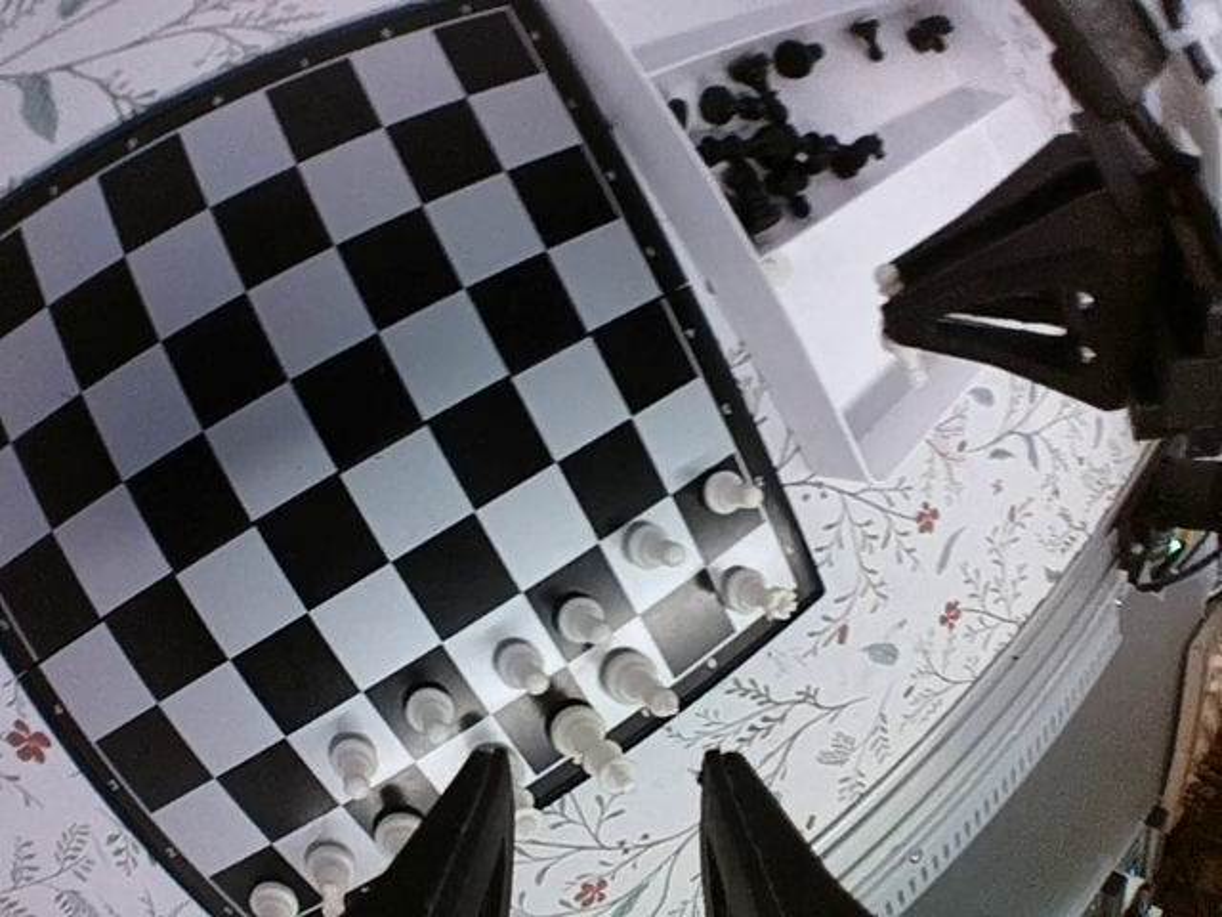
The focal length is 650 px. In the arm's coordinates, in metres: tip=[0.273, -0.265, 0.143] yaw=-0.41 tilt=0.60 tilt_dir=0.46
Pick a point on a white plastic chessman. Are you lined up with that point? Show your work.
White plastic chessman: pixel (575, 730)
Going straight down, the gripper lands at: (460, 611)
Gap right in the image ≈ 0.035 m
Gap up in the image ≈ -0.044 m
Image right, in the arm's axes = (cos(yaw), sin(yaw)) = (cos(-0.41), sin(-0.41)) = (0.917, -0.399)
Image up, in the arm's axes = (-sin(yaw), cos(yaw)) = (0.399, 0.917)
Move = gap right · image right + gap up · image up = 0.035 · (0.917, -0.399) + (-0.044) · (0.399, 0.917) = (0.015, -0.054) m
New position = tip + move = (0.273, -0.265) + (0.015, -0.054) = (0.288, -0.319) m
Distance to move = √(0.015² + (-0.054)²) = 0.056 m
Lined up (within 0.02 m)? 0.056 ≥ 0.02, so no
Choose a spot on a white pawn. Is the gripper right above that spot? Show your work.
White pawn: pixel (728, 495)
Going straight down, the gripper lands at: (460, 611)
Gap right in the image ≈ 0.095 m
Gap up in the image ≈ 0.036 m
Image right, in the arm's axes = (cos(yaw), sin(yaw)) = (cos(-0.41), sin(-0.41)) = (0.917, -0.399)
Image up, in the arm's axes = (-sin(yaw), cos(yaw)) = (0.399, 0.917)
Move = gap right · image right + gap up · image up = 0.095 · (0.917, -0.399) + 0.036 · (0.399, 0.917) = (0.101, -0.005) m
New position = tip + move = (0.273, -0.265) + (0.101, -0.005) = (0.374, -0.270) m
Distance to move = √(0.101² + (-0.005)²) = 0.101 m
Lined up (within 0.02 m)? 0.101 ≥ 0.02, so no
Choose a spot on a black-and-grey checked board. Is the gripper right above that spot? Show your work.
Black-and-grey checked board: pixel (354, 335)
Going straight down, the gripper lands at: (460, 611)
Gap right in the image ≈ -0.033 m
Gap up in the image ≈ 0.087 m
Image right, in the arm's axes = (cos(yaw), sin(yaw)) = (cos(-0.41), sin(-0.41)) = (0.917, -0.399)
Image up, in the arm's axes = (-sin(yaw), cos(yaw)) = (0.399, 0.917)
Move = gap right · image right + gap up · image up = -0.033 · (0.917, -0.399) + 0.087 · (0.399, 0.917) = (0.004, 0.093) m
New position = tip + move = (0.273, -0.265) + (0.004, 0.093) = (0.277, -0.172) m
Distance to move = √(0.004² + 0.093²) = 0.093 m
Lined up (within 0.02 m)? 0.093 ≥ 0.02, so no
